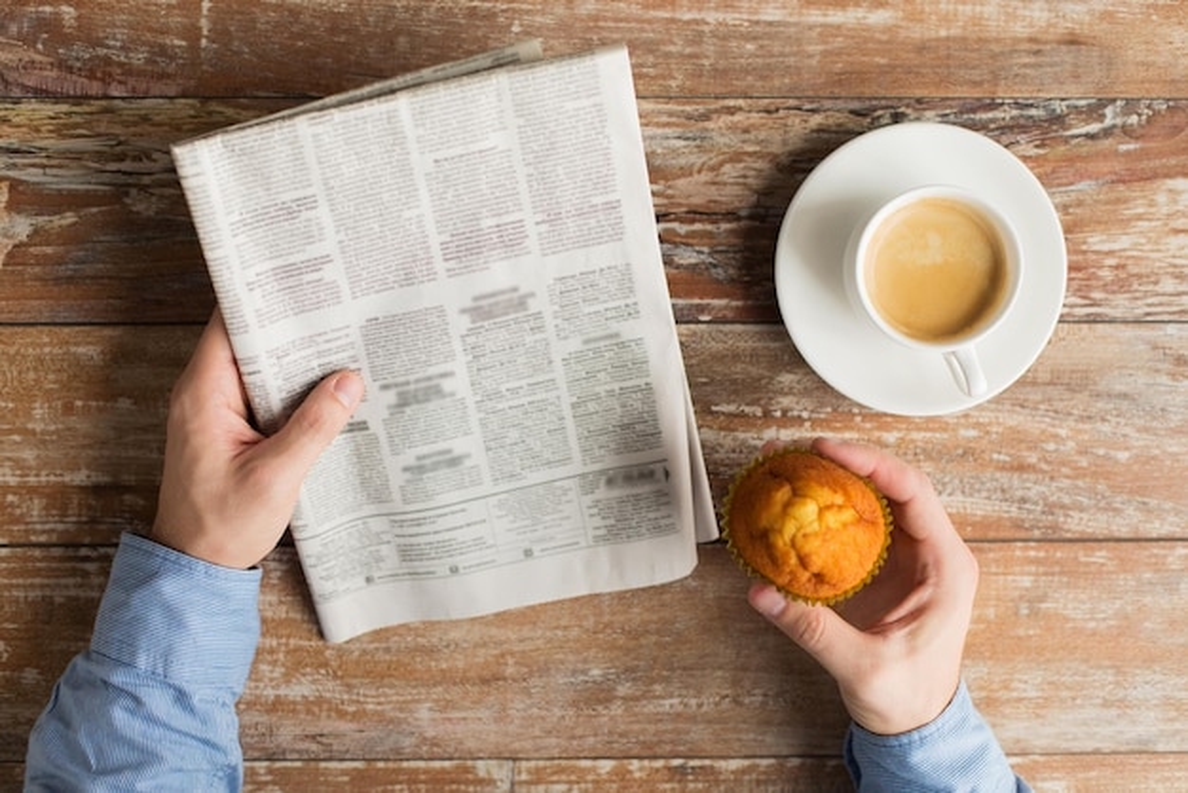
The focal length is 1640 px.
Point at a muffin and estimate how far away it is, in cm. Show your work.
Pixel: (807, 526)
Endpoints: (731, 490), (881, 562)
Size in the image = sqrt((881 - 731)^2 + (562 - 490)^2) = 166 px
Physical size: about 7.8 cm
Distance = focal length * physical size / size in the image = 1640 * 7.8 / 166 = 77.1 cm
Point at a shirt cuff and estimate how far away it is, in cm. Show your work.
Pixel: (179, 615)
Endpoints: (109, 587), (255, 647)
Size in the image = sqrt((255 - 109)^2 + (647 - 587)^2) = 158 px
Physical size: about 8.0 cm
Distance = focal length * physical size / size in the image = 1640 * 8.0 / 158 = 83.0 cm
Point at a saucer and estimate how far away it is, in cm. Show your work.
Pixel: (834, 228)
Endpoints: (830, 384), (997, 145)
Size in the image = sqrt((997 - 830)^2 + (384 - 145)^2) = 292 px
Physical size: about 14.8 cm
Distance = focal length * physical size / size in the image = 1640 * 14.8 / 292 = 83.1 cm
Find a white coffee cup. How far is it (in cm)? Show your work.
Pixel: (936, 274)
Endpoints: (902, 194), (985, 391)
Size in the image = sqrt((985 - 902)^2 + (391 - 194)^2) = 214 px
Physical size: about 10.7 cm
Distance = focal length * physical size / size in the image = 1640 * 10.7 / 214 = 82.0 cm
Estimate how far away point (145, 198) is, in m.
0.86
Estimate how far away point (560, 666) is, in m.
0.89
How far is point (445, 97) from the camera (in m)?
0.81
